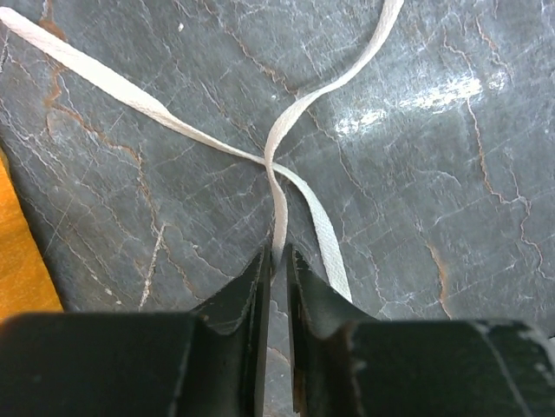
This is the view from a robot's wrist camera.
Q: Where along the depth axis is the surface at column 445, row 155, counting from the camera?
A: 13.3cm
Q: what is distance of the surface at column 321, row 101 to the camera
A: 12.6cm
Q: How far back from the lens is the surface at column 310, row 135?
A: 13.1cm
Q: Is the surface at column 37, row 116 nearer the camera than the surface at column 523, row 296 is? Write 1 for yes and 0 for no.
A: 1
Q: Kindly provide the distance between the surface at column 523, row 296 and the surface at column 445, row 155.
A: 8.4cm
